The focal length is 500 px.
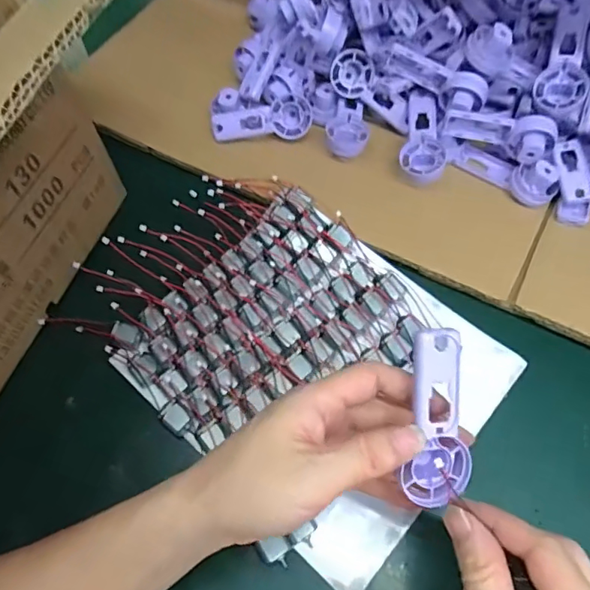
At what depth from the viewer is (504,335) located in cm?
39.4

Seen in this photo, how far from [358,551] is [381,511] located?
29 mm

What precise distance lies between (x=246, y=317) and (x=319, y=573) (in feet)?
0.604

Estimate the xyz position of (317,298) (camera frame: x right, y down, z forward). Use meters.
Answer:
(0.018, 0.003, 0.399)

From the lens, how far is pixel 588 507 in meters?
0.335

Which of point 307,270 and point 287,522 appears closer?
point 287,522

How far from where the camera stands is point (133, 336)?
0.393 meters

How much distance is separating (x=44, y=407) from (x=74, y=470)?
55 millimetres

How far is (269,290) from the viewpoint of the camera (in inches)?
15.89

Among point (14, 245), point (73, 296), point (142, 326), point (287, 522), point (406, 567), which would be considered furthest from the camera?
point (73, 296)

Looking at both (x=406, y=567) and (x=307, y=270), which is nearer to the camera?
(x=406, y=567)

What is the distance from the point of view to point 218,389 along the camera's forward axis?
14.33 inches

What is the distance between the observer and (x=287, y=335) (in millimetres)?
384

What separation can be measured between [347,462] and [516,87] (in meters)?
0.379

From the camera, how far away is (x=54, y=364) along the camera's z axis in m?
0.395

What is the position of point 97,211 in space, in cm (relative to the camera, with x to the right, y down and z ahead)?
(-17.1, -7.3, 43.6)

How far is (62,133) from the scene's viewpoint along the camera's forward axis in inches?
14.43

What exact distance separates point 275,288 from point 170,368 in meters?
0.103

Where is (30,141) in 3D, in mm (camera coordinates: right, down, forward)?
(-179, -104, 340)

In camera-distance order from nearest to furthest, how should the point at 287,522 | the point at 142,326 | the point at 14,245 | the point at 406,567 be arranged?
the point at 287,522 → the point at 406,567 → the point at 14,245 → the point at 142,326

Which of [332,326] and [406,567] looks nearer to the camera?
[406,567]

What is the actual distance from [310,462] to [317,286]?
18.9cm

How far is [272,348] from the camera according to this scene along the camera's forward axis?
1.243 ft
